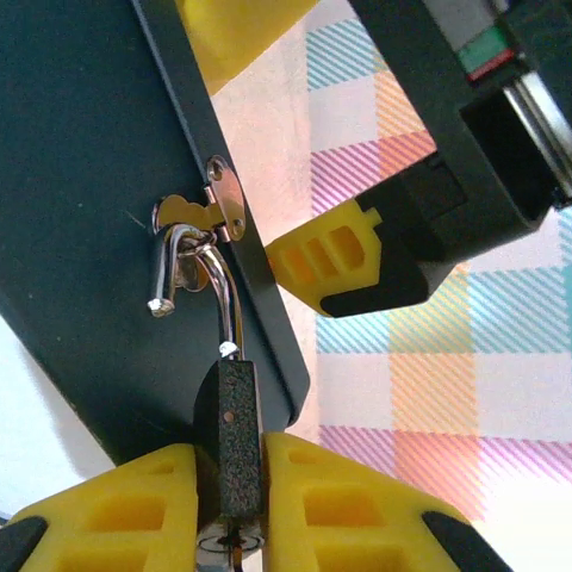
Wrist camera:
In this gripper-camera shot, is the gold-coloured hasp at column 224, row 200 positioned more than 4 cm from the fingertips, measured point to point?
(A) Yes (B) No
A
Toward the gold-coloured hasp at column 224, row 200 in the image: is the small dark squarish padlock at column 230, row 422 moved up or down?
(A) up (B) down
A
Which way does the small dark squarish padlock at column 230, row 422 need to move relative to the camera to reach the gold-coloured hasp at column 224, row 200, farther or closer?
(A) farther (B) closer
A
